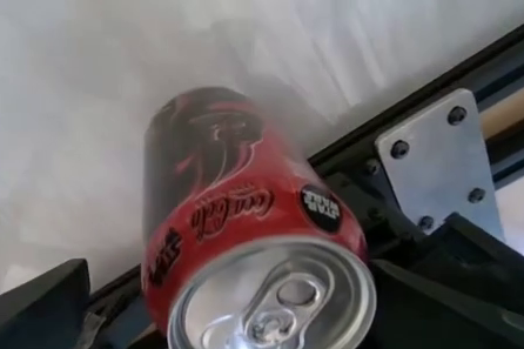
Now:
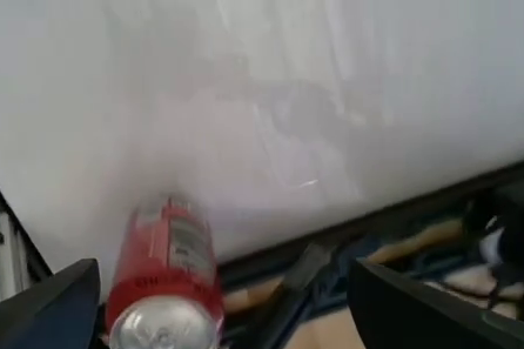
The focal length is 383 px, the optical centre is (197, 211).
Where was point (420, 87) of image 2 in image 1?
[151, 84]
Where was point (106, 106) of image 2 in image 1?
out of view
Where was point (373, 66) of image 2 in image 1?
[66, 77]
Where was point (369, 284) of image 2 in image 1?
on the gripper
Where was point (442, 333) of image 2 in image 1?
on the gripper
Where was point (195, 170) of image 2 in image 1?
out of view
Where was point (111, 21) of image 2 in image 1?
out of view
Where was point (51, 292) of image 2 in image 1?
on the gripper
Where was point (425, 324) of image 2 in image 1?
on the gripper
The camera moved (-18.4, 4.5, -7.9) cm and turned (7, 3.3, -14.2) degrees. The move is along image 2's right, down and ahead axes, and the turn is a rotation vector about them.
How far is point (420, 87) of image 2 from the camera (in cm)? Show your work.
Same point in image 1: (151, 84)
Lens distortion: small
With the camera's turn undone = (151, 84) rotated by (-7, -3.3, 14.2) degrees = (157, 123)
Shift in x = 157 − 420 = -263 px
Pixels from centre = 157 − 197 = -40 px
Depth = (focal length × move right − pixels from centre × move ahead) ÷ shift = (383 × (-18.4) − (-40) × (-7.9)) ÷ (-263) = (-7047.2 − 316) ÷ (-263) = -7363.2 ÷ (-263) = 28.0 cm
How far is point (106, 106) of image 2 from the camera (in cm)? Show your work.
Same point in image 1: out of view, so can't triangulate
Depth by eye ≈ 26.8 cm
